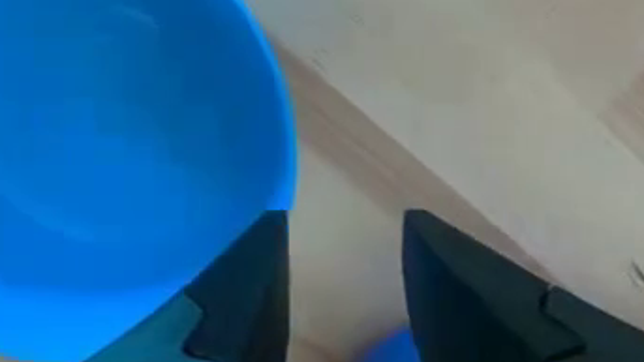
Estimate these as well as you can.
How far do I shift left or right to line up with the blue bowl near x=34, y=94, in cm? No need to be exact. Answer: Left by 9 cm
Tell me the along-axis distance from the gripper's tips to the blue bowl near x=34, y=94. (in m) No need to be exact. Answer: 0.08 m
